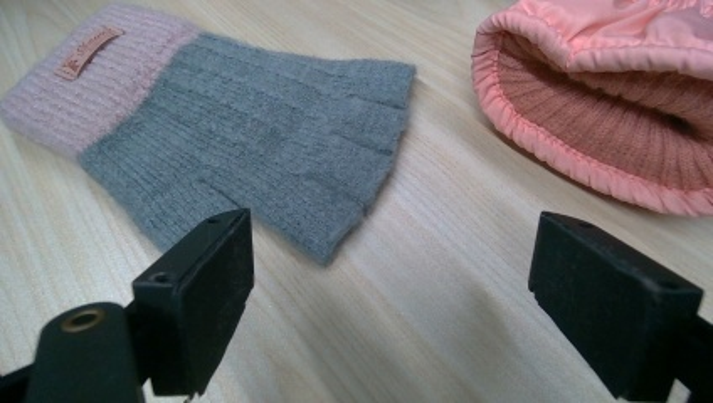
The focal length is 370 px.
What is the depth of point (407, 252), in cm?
12.9
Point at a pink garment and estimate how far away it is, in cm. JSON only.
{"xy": [592, 69], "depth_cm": 11.1}
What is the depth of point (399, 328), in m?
0.117
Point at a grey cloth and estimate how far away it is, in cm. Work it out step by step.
Location: (263, 130)
Edges: (114, 130), (387, 171)
Size in pixels = √((387 - 114)² + (171 - 130)²) = 276 px
Real size ≈ 11.3 cm
Distance = focal length · real size / size in pixels = 370 · 11.3 / 276 = 15.1 cm
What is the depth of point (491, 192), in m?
0.138
